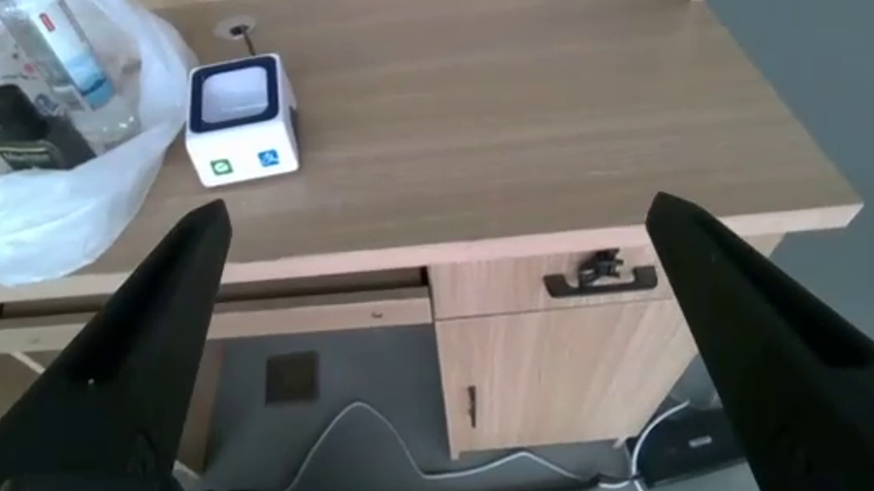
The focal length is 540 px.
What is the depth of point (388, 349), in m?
1.160
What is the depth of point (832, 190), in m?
0.452
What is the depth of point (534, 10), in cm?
67.5
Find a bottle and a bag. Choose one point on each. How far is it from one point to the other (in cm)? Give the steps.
Bottle: at (30, 7), depth ~ 48.2 cm
Bag: at (33, 220), depth ~ 43.8 cm
Difference across the image ~ 19.8 cm
Depth difference = 48.2 - 43.8 = 4.4 cm
Straight-line distance = sqrt(difference across the image**2 + depth difference**2) = sqrt(19.8**2 + 4.4**2) = 20.3 cm
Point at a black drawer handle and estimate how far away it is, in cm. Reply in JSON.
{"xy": [601, 267], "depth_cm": 52.0}
